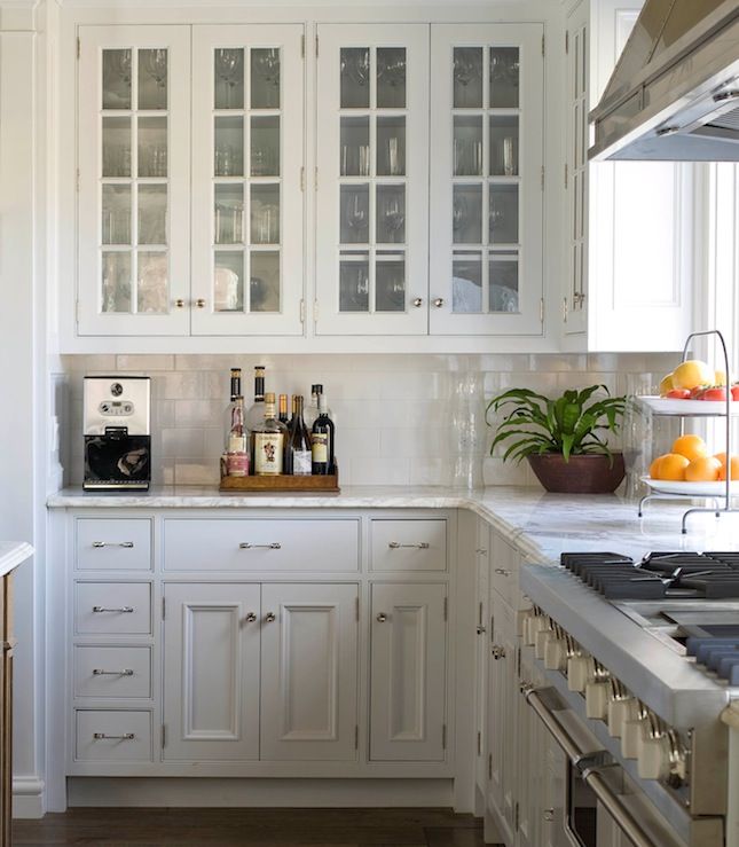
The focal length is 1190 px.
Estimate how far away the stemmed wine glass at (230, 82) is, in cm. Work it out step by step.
Opposite edges: (229, 48), (229, 109)
Real size ~ 19.6 cm
Apparent size = 109 - 48 = 61 px
Distance from the camera = focal length * real size / apparent size = 1190 * 19.6 / 61 = 382.4 cm
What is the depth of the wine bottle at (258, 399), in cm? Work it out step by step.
Opposite edges: (260, 365), (253, 431)
Real size ~ 22.4 cm
Apparent size = sqrt((260 - 253)**2 + (431 - 365)**2) = 66 px
Distance from the camera = focal length * real size / apparent size = 1190 * 22.4 / 66 = 403.9 cm
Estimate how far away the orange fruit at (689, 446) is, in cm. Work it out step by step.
Opposite edges: (671, 448), (706, 448)
Real size ~ 8.8 cm
Apparent size = 706 - 671 = 35 px
Distance from the camera = focal length * real size / apparent size = 1190 * 8.8 / 35 = 299.2 cm
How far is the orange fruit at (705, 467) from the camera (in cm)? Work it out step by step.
Opposite edges: (685, 469), (719, 469)
Real size ~ 8.3 cm
Apparent size = 719 - 685 = 34 px
Distance from the camera = focal length * real size / apparent size = 1190 * 8.3 / 34 = 290.5 cm
